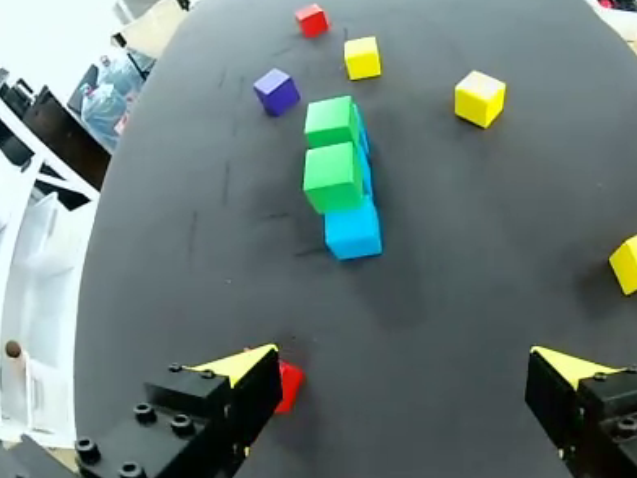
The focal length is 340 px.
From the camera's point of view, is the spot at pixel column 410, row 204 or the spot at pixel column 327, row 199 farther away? spot at pixel column 410, row 204
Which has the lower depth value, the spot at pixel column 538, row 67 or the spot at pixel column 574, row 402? spot at pixel column 574, row 402
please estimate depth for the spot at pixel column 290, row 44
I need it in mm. 382
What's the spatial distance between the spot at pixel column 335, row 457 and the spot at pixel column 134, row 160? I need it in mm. 392
